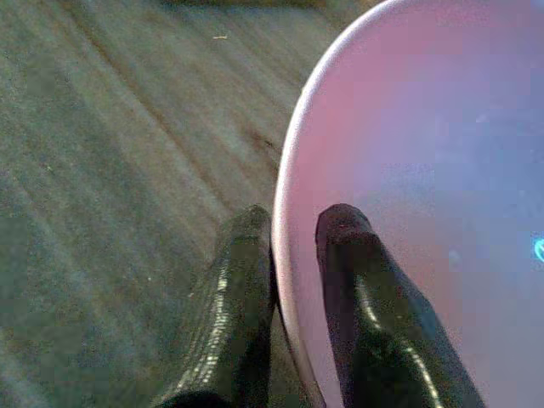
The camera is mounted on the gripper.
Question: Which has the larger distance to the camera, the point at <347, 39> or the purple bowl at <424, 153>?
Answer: the purple bowl at <424, 153>

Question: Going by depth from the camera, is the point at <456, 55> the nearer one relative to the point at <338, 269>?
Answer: no

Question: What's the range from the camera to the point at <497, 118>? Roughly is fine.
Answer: around 13 cm

